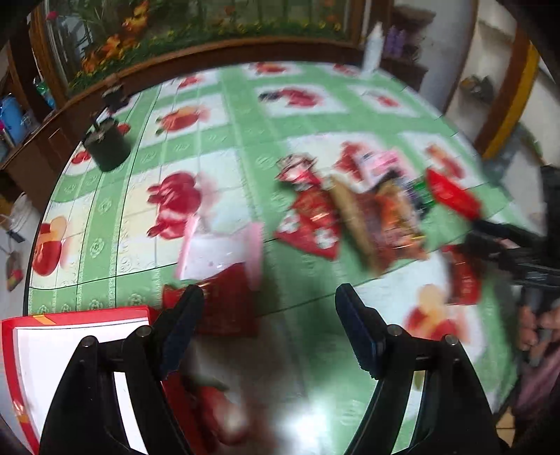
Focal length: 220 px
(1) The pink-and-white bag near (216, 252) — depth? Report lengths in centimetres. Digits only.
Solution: 15.9
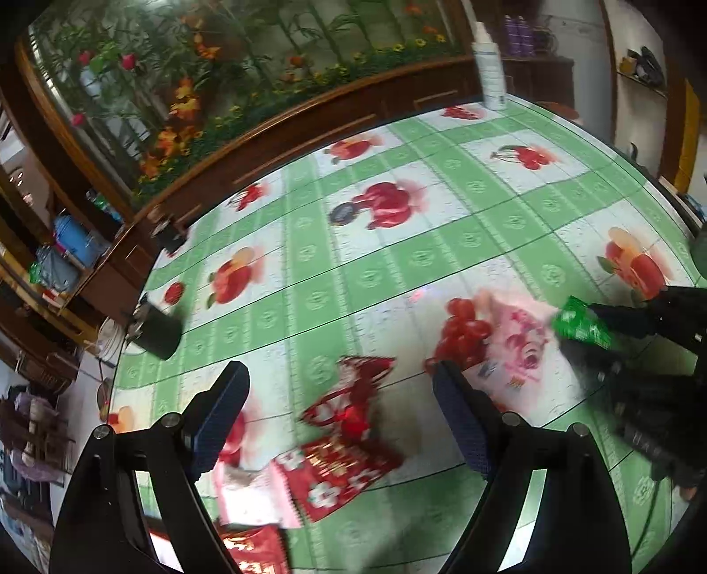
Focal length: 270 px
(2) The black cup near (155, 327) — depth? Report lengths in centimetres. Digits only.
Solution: 26.5
